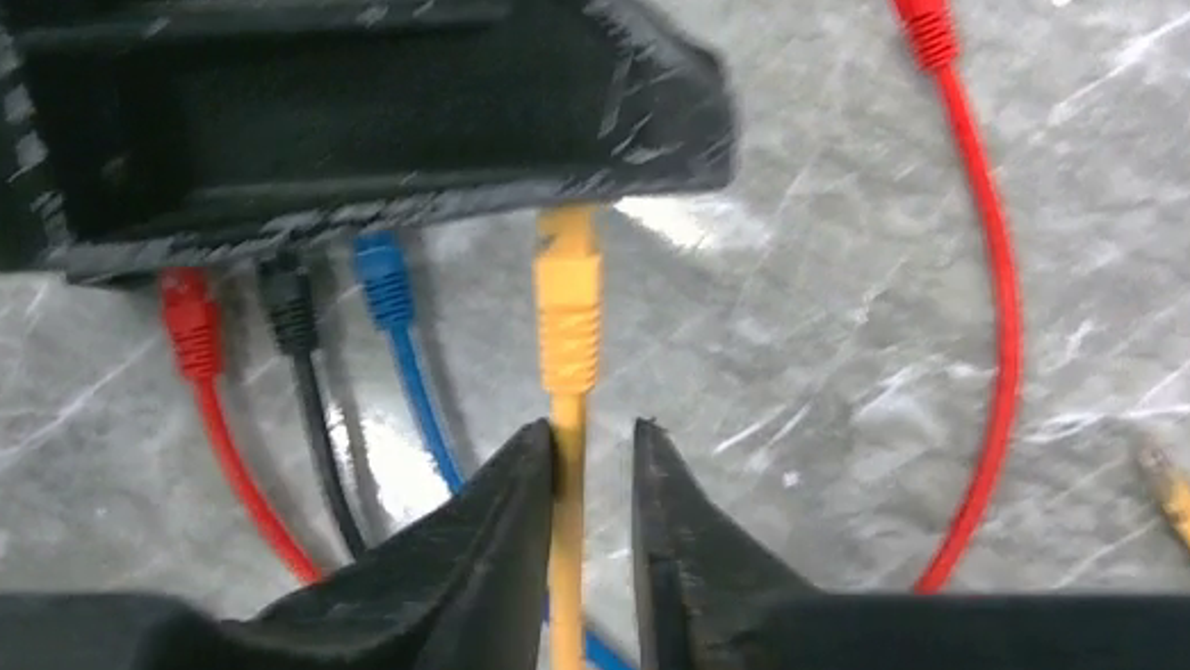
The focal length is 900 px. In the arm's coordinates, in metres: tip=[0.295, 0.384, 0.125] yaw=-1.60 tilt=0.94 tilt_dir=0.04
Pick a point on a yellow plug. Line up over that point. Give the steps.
Yellow plug: at (564, 306)
Spot straight below the gripper: (645, 422)
Error right in the image ≈ -0.002 m
Error up in the image ≈ 0.021 m
Image right, in the arm's axes = (cos(yaw), sin(yaw)) = (cos(-1.60), sin(-1.60)) = (-0.029, -1.000)
Image up, in the arm's axes = (-sin(yaw), cos(yaw)) = (1.000, -0.029)
Move = error right × image right + error up × image up = -0.002 × (-0.029, -1.000) + 0.021 × (1.000, -0.029) = (0.021, 0.001) m
Goal = tip + move = (0.295, 0.384) + (0.021, 0.001) = (0.316, 0.385) m
Distance to move = √(0.021² + 0.001²) = 0.021 m
Lined up before moving (within 0.02 m)? 0.021 ≥ 0.02, so no
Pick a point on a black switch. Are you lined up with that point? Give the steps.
Black switch: at (333, 21)
Spot straight below the gripper: (645, 422)
Error right in the image ≈ -0.020 m
Error up in the image ≈ 0.049 m
Image right, in the arm's axes = (cos(yaw), sin(yaw)) = (cos(-1.60), sin(-1.60)) = (-0.029, -1.000)
Image up, in the arm's axes = (-sin(yaw), cos(yaw)) = (1.000, -0.029)
Move = error right × image right + error up × image up = -0.020 × (-0.029, -1.000) + 0.049 × (1.000, -0.029) = (0.050, 0.019) m
Goal = tip + move = (0.295, 0.384) + (0.050, 0.019) = (0.345, 0.403) m
Distance to move = √(0.050² + 0.019²) = 0.053 m
Lined up (within 0.02 m)? 0.053 ≥ 0.02, so no
